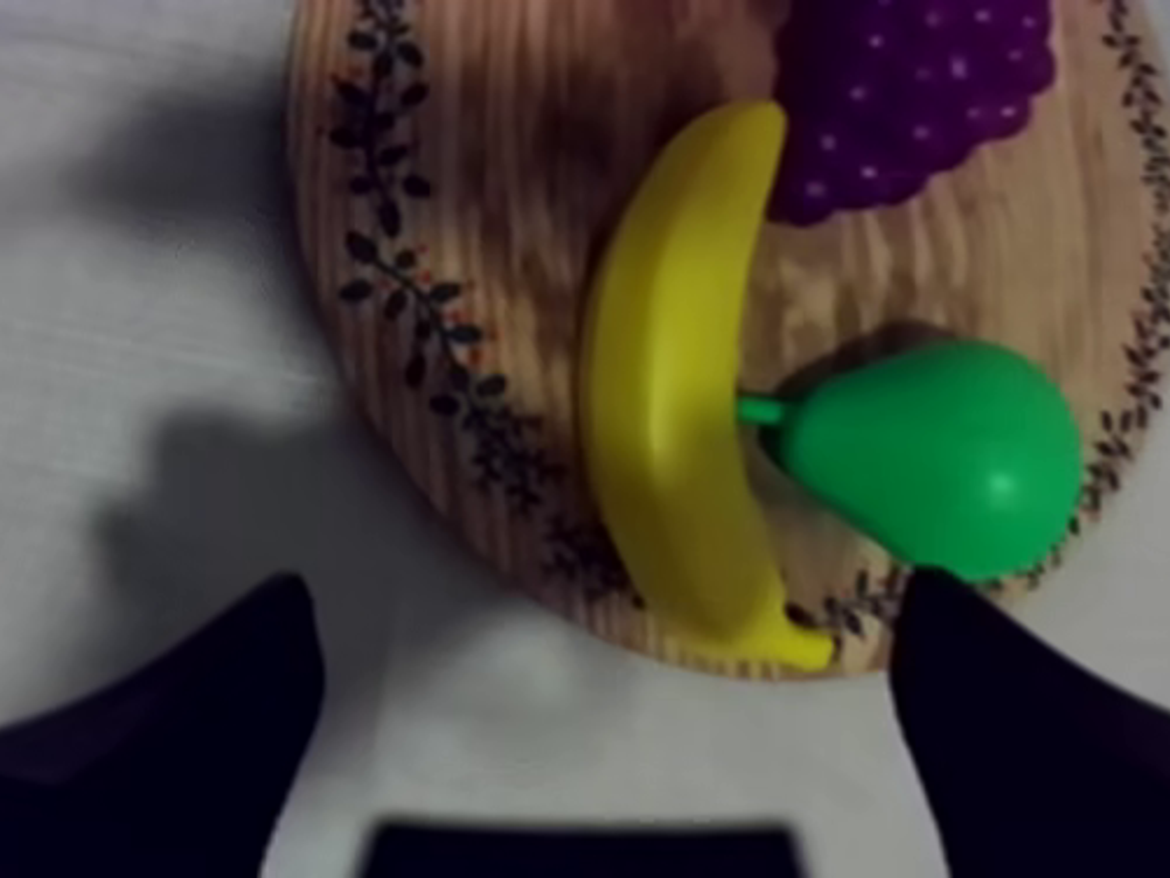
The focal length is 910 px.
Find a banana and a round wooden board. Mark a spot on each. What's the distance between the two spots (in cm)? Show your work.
Banana: pixel (662, 349), depth ≈ 18.7 cm
Round wooden board: pixel (489, 110), depth ≈ 20.3 cm
Offset across the image ≈ 7.2 cm
Depth offset = 20.3 - 18.7 = 1.6 cm
Straight-line distance = √(offset across the image² + depth offset²) = √(7.2² + 1.6²) = 7.4 cm
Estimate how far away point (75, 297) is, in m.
0.180
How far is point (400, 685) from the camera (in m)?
0.217
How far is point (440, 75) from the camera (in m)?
0.195
